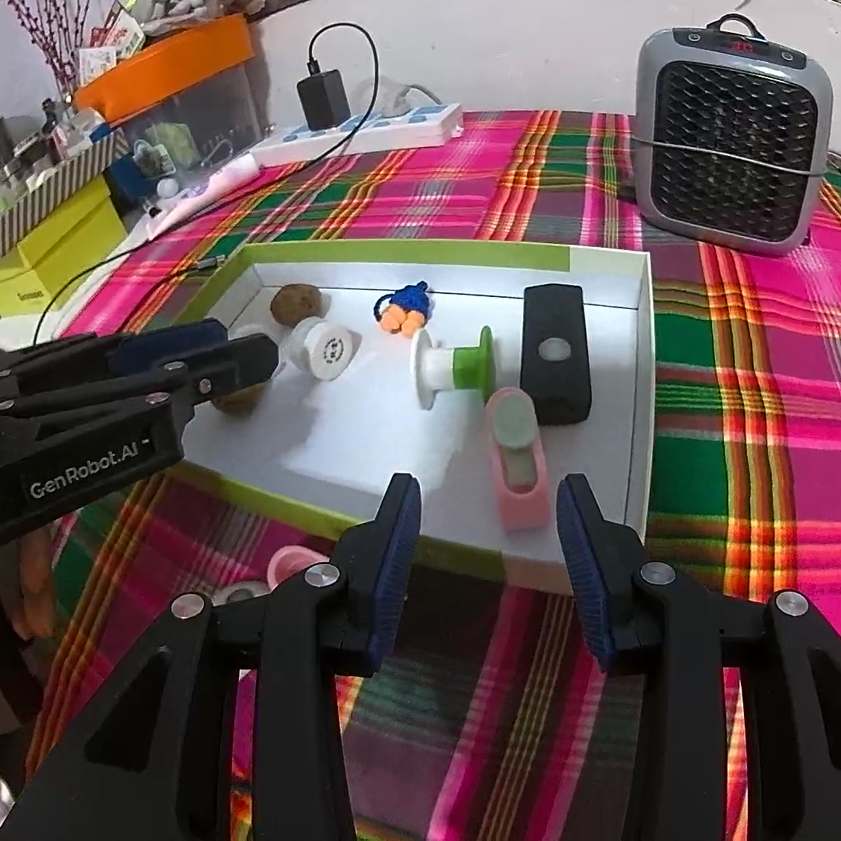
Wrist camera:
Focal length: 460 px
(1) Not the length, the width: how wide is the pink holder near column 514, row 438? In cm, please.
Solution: 1.7 cm
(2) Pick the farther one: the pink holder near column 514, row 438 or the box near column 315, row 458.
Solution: the box
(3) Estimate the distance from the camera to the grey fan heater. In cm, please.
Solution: 18.9 cm
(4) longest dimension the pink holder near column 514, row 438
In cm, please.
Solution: 5.0 cm
